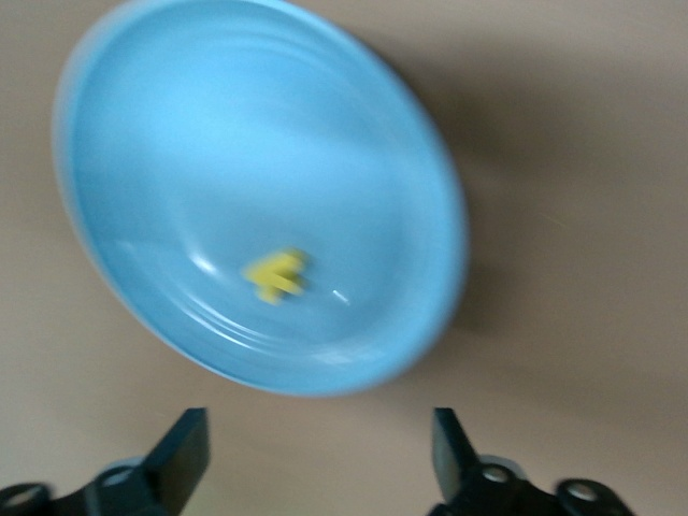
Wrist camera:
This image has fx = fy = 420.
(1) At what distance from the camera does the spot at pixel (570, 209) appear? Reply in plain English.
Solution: The z-distance from the camera to the spot at pixel (570, 209) is 17.5 cm.
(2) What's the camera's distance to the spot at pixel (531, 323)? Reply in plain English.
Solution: In this image, the depth of the spot at pixel (531, 323) is roughly 20.5 cm.
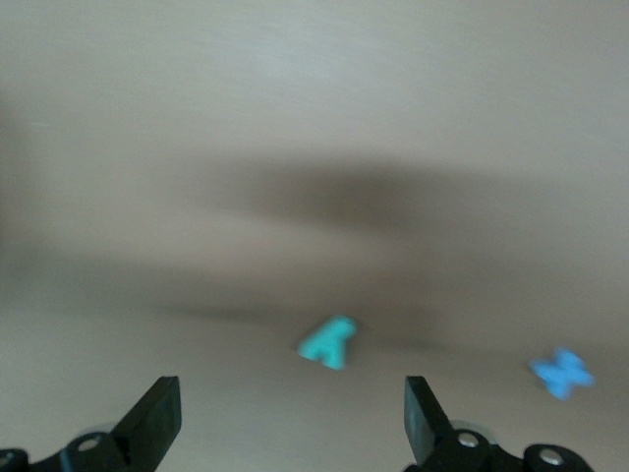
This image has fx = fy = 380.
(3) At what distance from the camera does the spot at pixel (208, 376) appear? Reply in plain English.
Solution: The z-distance from the camera to the spot at pixel (208, 376) is 24.3 cm.
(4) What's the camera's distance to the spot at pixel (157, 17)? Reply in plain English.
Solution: In this image, the depth of the spot at pixel (157, 17) is roughly 18.0 cm.
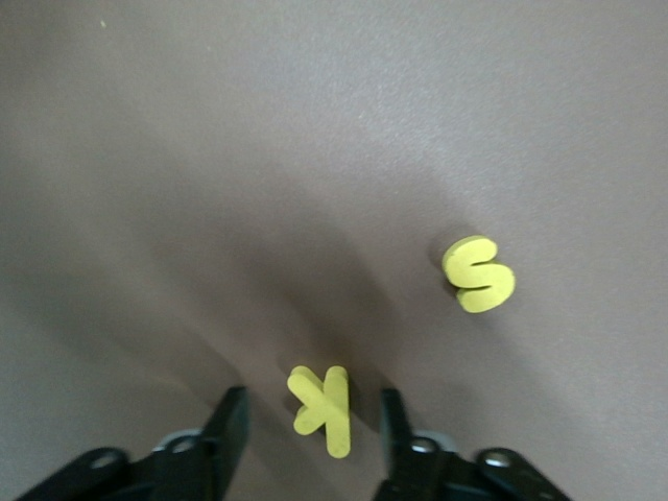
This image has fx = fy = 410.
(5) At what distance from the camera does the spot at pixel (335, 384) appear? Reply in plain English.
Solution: The z-distance from the camera to the spot at pixel (335, 384) is 15.0 cm.
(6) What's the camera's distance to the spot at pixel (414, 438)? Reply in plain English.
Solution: In this image, the depth of the spot at pixel (414, 438) is roughly 11.6 cm.
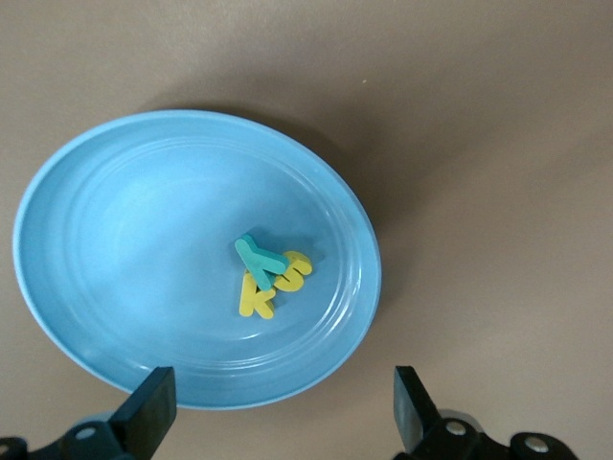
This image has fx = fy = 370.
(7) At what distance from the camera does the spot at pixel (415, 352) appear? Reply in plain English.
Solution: The z-distance from the camera to the spot at pixel (415, 352) is 27.2 cm.
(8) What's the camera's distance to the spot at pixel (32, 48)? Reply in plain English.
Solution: In this image, the depth of the spot at pixel (32, 48) is roughly 17.2 cm.
